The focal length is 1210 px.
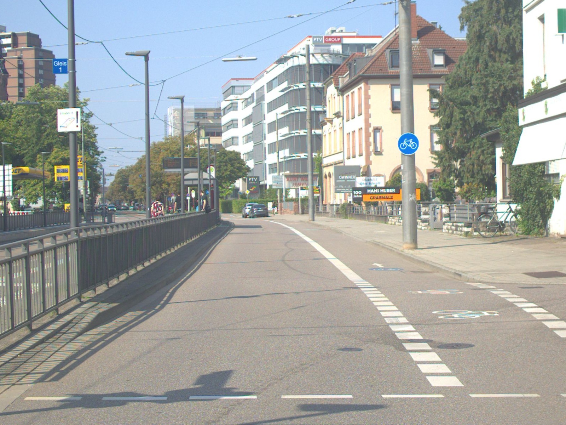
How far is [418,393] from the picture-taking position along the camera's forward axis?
948 cm

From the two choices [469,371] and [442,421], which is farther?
[469,371]

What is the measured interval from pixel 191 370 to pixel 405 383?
191cm

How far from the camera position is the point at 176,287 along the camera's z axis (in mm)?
20510

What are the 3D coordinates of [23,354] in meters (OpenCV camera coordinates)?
(-2.40, 1.31, 11.26)

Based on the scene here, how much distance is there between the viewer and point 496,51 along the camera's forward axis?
58.4 metres

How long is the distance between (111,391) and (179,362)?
1581 millimetres

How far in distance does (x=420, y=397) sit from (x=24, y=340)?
4.64m

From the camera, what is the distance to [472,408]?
876cm

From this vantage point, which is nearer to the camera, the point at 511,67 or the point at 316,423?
the point at 316,423

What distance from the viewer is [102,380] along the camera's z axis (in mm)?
10080

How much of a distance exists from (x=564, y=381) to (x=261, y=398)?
8.67 ft

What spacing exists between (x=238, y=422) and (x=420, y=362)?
10.9 feet

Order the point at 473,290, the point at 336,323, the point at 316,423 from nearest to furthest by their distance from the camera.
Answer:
the point at 316,423 < the point at 336,323 < the point at 473,290

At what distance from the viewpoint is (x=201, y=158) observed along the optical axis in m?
52.9

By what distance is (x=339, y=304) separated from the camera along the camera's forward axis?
655 inches

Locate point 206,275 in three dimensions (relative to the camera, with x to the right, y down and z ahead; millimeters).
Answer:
(-1500, 1227, 23665)

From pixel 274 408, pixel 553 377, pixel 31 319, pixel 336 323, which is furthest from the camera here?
pixel 336 323

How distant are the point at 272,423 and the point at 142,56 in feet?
65.1

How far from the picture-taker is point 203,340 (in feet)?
41.5

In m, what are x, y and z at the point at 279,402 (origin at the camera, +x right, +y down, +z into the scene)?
(-0.02, 1.41, 9.08)

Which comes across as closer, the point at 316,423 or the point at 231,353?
the point at 316,423

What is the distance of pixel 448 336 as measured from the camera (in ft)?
42.5
